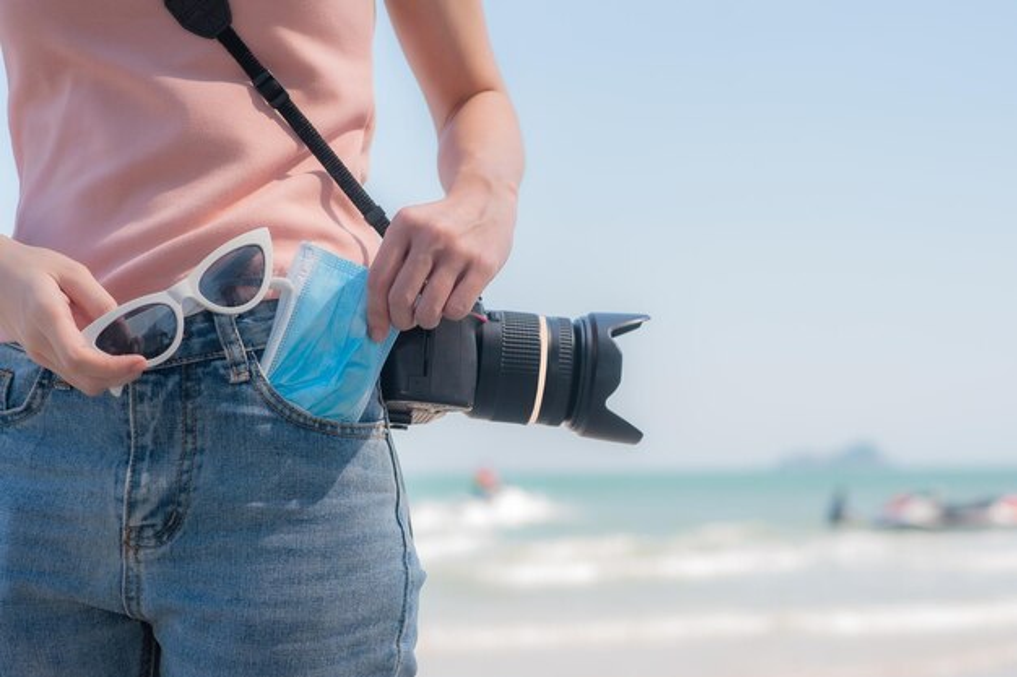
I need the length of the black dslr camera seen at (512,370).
around 0.18 metres

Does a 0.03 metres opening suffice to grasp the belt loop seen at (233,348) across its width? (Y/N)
Y.

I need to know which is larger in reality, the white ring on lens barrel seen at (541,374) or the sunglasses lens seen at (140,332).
Going with the white ring on lens barrel.

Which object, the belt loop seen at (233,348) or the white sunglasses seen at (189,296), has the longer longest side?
The white sunglasses is larger.

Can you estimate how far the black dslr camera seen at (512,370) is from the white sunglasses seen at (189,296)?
They're about 0.29 metres apart.

